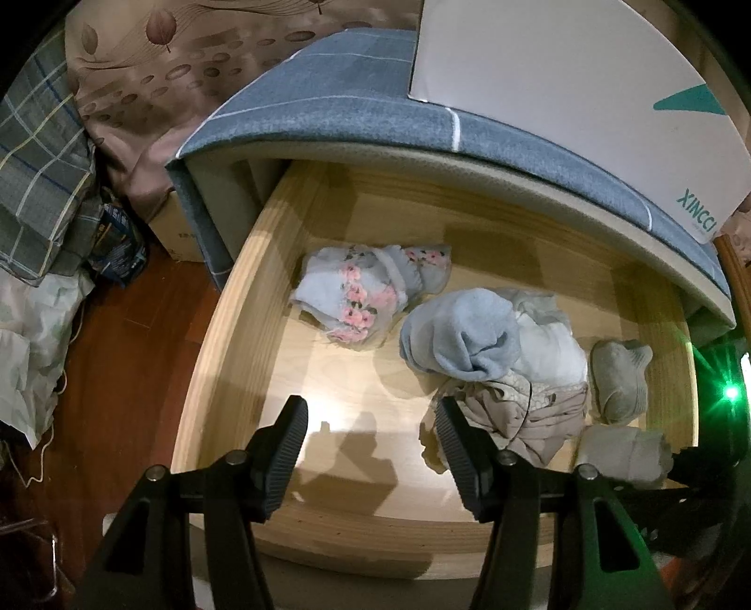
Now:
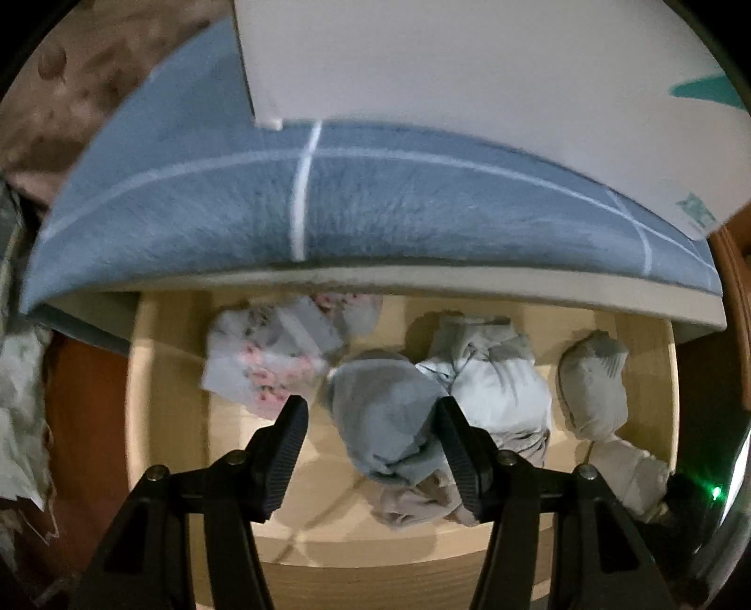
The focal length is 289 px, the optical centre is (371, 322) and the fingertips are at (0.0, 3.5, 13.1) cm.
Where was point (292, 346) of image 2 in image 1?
[384, 274]
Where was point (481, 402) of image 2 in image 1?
[532, 347]
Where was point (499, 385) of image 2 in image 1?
[546, 337]
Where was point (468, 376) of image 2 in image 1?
[521, 325]
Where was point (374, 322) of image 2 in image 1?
[443, 285]
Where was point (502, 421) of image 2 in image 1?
[548, 369]
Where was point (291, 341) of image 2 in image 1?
[384, 271]
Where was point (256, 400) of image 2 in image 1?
[345, 314]
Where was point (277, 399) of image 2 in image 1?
[362, 318]
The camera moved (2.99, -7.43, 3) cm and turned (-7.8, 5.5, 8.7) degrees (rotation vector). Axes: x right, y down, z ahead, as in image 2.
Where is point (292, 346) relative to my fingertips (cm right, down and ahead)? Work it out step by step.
In image 1: (384, 274)
Lens distortion: small
Without the rotation = (384, 274) rotated by (7.8, -5.5, -8.7) degrees = (346, 233)
Shift in y = 233 - 346 = -113 px
Pixels from centre = 233 - 322 = -89 px
Depth = (focal length * move down - pixels from centre * move ahead) / shift = (289 * (-7.43) - (-89) * 3) / (-113) = (-2147.27 - (-267)) / (-113) = -1880.27 / (-113) = 16.6 cm
Right of the camera = (x - centre x) * depth / focal length = (292 - 371) * 16.6 / 289 = -4.5 cm
Down from the camera = (y - centre y) * depth / focal length = (346 - 322) * 16.6 / 289 = 1.4 cm
From the fingertips = (right, down, depth) - fingertips = (-4.5, 1.4, 16.6) - (0.0, 3.5, 13.1) = (-4.5, -2.1, 3.5) cm
Between the fingers? no
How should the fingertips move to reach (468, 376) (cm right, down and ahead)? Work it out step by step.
In image 1: (521, 325)
Lens distortion: large, but it has little effect on this depth
Without the rotation = (521, 325) rotated by (7.8, -5.5, -8.7) degrees = (485, 266)
Shift in y = 266 - 376 = -110 px
Pixels from centre = 266 - 322 = -56 px
Depth = (focal length * move down - pixels from centre * move ahead) / shift = (289 * (-7.43) - (-56) * 3) / (-110) = (-2147.27 - (-168)) / (-110) = -1979.27 / (-110) = 18.0 cm
Right of the camera ≈ 6.4 cm
Down from the camera ≈ 3.6 cm
From the fingertips = (right, down, depth) - fingertips = (6.4, 3.6, 18.0) - (0.0, 3.5, 13.1) = (6.4, 0.1, 4.9) cm
Between the fingers? no
